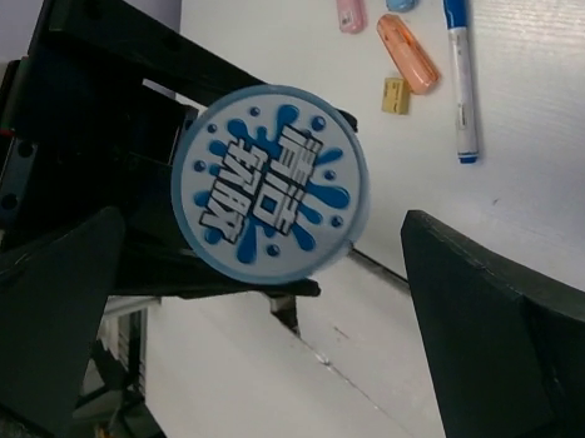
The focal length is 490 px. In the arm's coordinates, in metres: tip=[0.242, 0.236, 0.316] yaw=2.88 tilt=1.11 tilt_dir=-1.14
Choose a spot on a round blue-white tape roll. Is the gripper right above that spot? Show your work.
Round blue-white tape roll: pixel (269, 179)
Spot straight below the gripper: (276, 216)
Gap right in the picture ≈ -0.004 m
Gap up in the picture ≈ 0.010 m
Picture right, in the arm's axes = (cos(yaw), sin(yaw)) = (cos(2.88), sin(2.88)) = (-0.966, 0.259)
Picture up, in the arm's axes = (-sin(yaw), cos(yaw)) = (-0.259, -0.966)
Move = gap right × picture right + gap up × picture up = -0.004 × (-0.966, 0.259) + 0.010 × (-0.259, -0.966) = (0.001, -0.011) m
New position = tip + move = (0.242, 0.236) + (0.001, -0.011) = (0.243, 0.225) m
Distance to move = √(0.001² + (-0.011)²) = 0.011 m
Lined up (within 0.02 m)? 0.011 < 0.02, so yes
